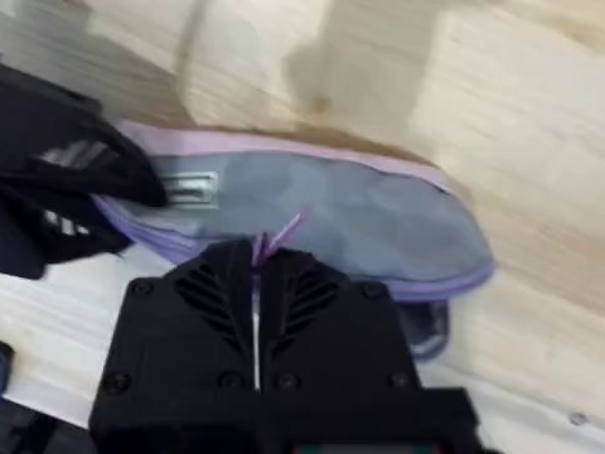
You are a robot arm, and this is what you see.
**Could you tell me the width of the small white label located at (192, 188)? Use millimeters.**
About 19 millimeters, judging by the image.

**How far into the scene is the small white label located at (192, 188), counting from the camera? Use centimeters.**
25 centimeters, roughly.

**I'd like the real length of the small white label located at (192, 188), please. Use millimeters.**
It's 28 millimeters long.

